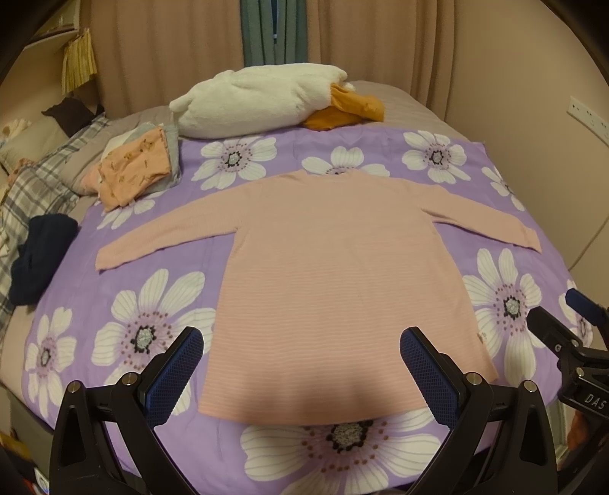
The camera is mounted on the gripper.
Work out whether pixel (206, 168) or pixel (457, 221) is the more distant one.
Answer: pixel (206, 168)
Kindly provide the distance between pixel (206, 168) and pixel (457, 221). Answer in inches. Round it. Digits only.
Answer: 25
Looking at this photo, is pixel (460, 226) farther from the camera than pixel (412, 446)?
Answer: yes
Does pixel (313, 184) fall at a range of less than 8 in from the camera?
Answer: no
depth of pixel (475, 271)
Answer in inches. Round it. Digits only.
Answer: 13
